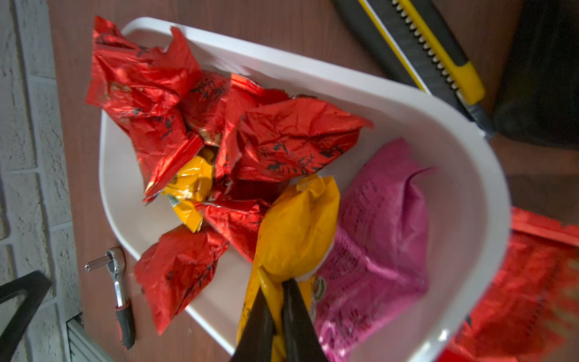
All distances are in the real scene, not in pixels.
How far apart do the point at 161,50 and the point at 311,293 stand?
0.506 ft

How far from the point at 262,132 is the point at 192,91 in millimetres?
69

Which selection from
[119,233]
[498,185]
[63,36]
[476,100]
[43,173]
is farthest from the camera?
[43,173]

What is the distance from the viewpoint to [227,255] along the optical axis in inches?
6.99

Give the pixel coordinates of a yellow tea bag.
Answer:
(297,229)

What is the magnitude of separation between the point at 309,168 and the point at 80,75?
14.34 inches

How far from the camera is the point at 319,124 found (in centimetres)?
11.1

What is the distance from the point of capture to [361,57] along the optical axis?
12.9cm

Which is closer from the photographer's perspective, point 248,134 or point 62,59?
point 248,134

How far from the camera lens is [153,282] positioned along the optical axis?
13.6 cm

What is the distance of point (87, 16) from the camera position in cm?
25.8

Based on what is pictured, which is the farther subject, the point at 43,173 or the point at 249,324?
the point at 43,173

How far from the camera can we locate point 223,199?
0.14 metres

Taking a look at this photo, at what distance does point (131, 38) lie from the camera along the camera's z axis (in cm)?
14.3

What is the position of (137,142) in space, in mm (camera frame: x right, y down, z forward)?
(-98, -23, 140)

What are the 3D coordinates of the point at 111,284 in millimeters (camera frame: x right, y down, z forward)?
(-269, 159, 324)

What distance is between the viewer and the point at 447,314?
77 millimetres

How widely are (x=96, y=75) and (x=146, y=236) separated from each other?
0.386ft
